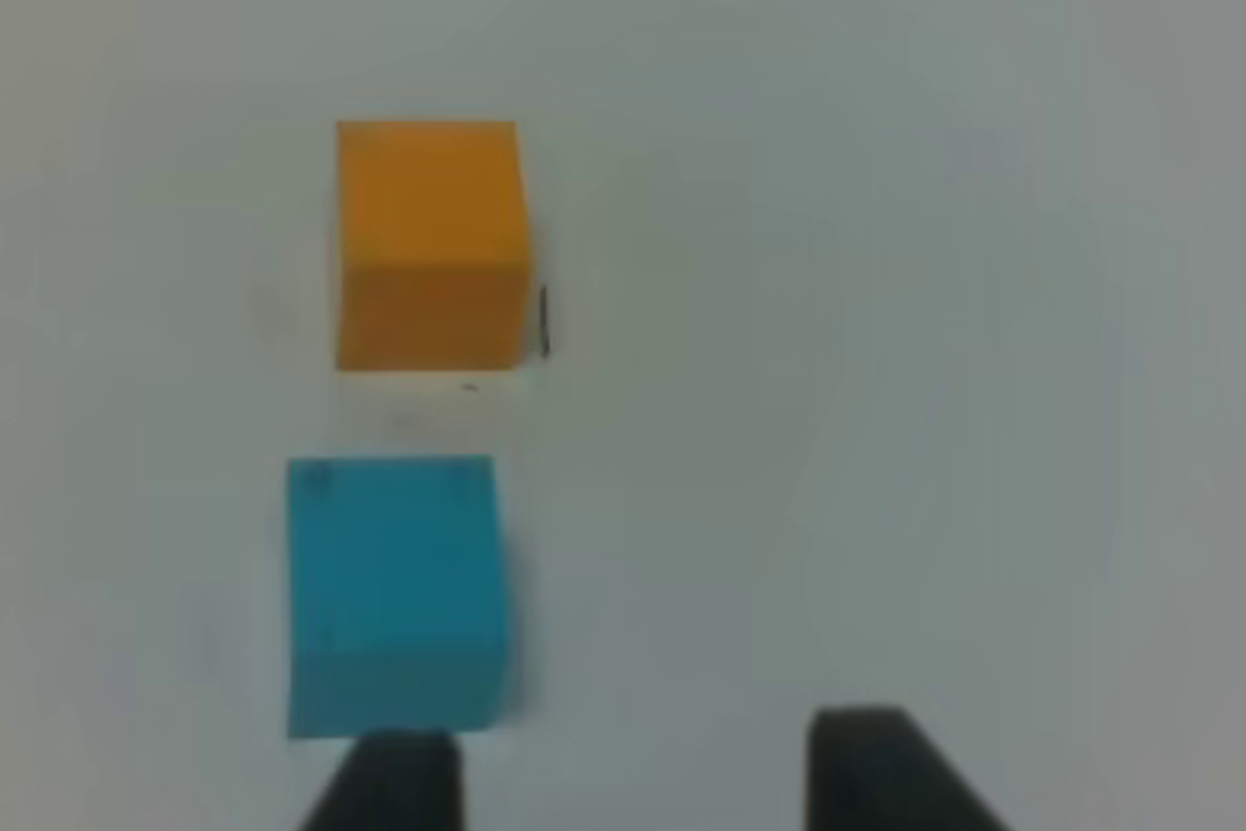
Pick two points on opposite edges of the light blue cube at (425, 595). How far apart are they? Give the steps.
Real span ≈ 4.2 cm
Opposite edges: (290, 599), (513, 594)
Apparent span = √((513 - 290)² + (599 - 594)²) = 223 px
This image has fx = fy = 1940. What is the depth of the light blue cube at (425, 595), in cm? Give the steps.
Depth = focal length × real span / apparent span = 1940 × 4.2 / 223 = 36.5 cm
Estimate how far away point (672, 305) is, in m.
0.464
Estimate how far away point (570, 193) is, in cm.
48.2
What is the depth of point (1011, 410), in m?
0.456
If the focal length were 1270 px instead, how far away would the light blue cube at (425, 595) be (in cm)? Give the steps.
Depth = focal length × real span / apparent span = 1270 × 4.2 / 223 = 23.9 cm
